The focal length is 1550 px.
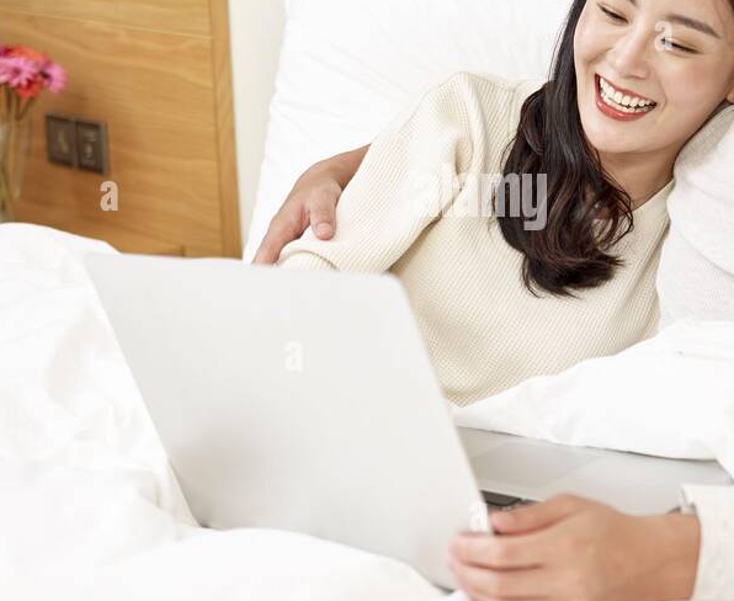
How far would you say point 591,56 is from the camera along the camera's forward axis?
1401 millimetres

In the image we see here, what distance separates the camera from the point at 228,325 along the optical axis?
3.48ft

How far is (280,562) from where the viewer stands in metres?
1.01

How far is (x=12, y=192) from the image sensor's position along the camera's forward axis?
245 centimetres

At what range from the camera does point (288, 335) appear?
1.02 metres

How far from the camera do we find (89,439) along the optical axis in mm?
1332

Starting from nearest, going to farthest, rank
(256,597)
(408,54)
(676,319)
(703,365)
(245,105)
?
(256,597), (703,365), (676,319), (408,54), (245,105)

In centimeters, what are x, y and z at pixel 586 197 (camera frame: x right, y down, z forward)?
(21, -10, 146)

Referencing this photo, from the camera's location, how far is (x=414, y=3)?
1.75m

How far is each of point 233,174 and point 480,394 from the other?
0.95 m

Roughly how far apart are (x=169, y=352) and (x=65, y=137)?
150 cm

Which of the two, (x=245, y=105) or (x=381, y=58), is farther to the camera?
(x=245, y=105)

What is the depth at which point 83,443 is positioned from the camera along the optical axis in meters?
1.32

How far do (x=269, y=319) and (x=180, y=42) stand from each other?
1.37m

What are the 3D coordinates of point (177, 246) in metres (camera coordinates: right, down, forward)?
(-0.29, -0.08, 2.40)

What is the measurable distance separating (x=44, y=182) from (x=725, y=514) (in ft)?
5.98

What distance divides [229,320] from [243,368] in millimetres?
44

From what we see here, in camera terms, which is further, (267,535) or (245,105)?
(245,105)

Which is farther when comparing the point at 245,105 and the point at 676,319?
the point at 245,105

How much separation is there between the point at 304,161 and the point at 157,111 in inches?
24.6

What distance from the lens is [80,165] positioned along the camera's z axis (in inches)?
100

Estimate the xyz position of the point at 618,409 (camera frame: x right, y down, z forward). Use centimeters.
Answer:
(20, 9, 122)

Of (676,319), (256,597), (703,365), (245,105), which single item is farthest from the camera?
(245,105)
